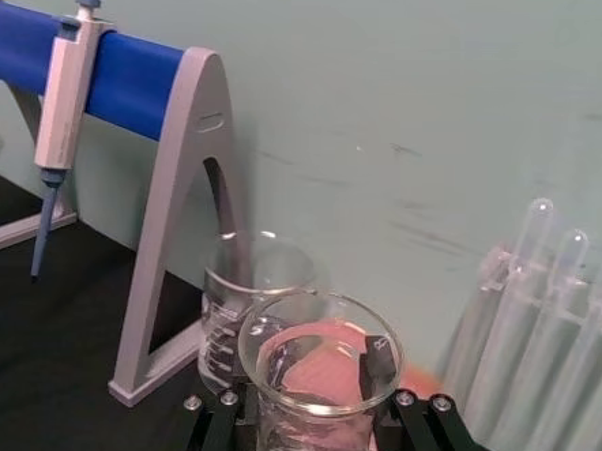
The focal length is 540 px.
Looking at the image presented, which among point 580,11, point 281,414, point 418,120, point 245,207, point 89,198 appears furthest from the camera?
point 89,198

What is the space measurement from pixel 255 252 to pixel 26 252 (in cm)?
29.4

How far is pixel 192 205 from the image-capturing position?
55.1 cm

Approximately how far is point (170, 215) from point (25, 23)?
0.778 feet

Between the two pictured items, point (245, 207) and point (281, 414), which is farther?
point (245, 207)

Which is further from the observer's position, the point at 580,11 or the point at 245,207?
the point at 245,207

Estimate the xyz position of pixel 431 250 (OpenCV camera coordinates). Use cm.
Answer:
(10.0, 1.8, 41.7)

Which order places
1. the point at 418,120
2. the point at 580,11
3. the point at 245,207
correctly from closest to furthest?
the point at 580,11 → the point at 418,120 → the point at 245,207

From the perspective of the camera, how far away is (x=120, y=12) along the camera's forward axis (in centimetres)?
52.0

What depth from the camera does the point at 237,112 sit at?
479mm

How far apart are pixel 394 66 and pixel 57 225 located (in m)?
0.466

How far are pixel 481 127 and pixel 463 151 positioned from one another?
2.1cm

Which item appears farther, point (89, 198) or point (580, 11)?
point (89, 198)

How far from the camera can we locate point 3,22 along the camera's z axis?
1.547 feet

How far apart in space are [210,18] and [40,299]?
0.318 meters

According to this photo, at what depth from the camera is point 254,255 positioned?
473 mm

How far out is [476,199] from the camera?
1.258 ft

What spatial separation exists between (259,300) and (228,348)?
56 millimetres

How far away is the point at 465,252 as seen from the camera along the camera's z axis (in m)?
0.402

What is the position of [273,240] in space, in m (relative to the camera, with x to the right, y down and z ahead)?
(-0.024, 0.013, 0.468)

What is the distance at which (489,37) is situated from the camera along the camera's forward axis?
34.0 centimetres

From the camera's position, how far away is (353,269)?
464 millimetres

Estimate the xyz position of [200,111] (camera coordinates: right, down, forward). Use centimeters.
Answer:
(-7.1, -8.2, 37.6)
